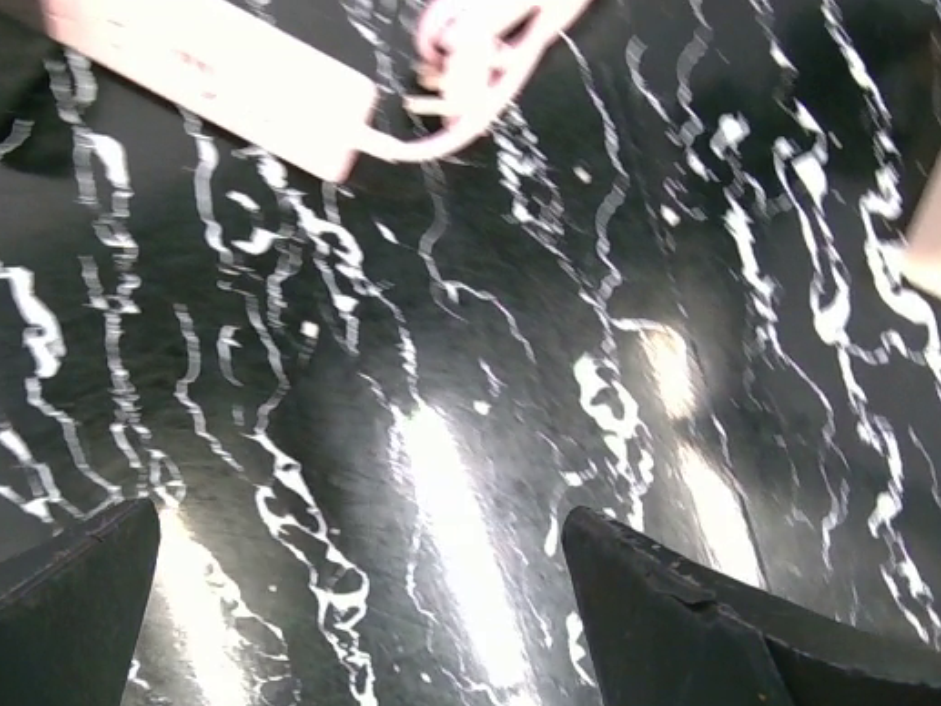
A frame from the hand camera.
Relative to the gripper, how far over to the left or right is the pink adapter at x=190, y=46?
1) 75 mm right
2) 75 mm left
2

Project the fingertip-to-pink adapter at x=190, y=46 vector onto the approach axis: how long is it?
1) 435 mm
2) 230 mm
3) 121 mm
2

